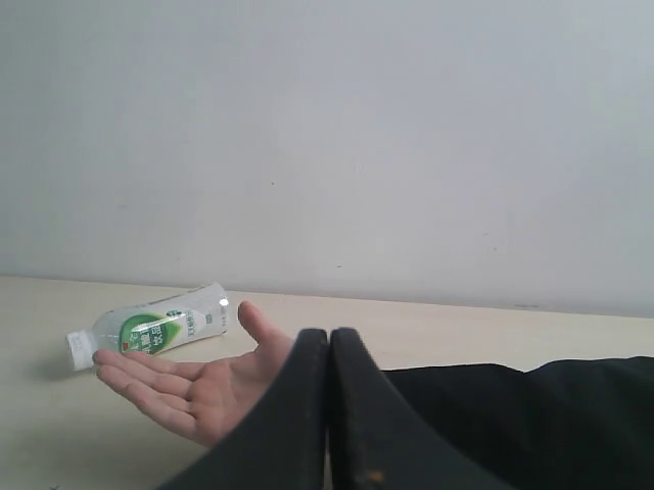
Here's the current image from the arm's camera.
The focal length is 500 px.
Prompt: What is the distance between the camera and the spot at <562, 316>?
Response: about 0.659 m

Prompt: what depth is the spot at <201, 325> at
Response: about 0.606 m

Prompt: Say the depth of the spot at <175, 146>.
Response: about 0.696 m

